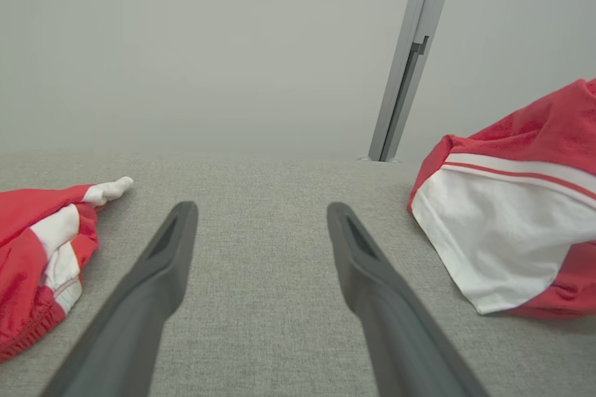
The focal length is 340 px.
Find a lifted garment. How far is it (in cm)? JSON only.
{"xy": [544, 191], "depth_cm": 22.3}
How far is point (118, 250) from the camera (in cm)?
26.4
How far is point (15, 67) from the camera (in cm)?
65.7
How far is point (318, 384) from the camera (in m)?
0.188
